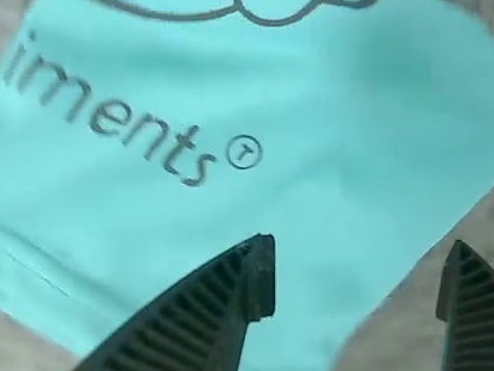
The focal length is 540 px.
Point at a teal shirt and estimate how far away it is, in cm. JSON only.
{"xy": [277, 80], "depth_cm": 19.3}
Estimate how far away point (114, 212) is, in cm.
20.1
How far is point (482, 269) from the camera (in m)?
0.114
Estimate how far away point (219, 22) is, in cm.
18.9
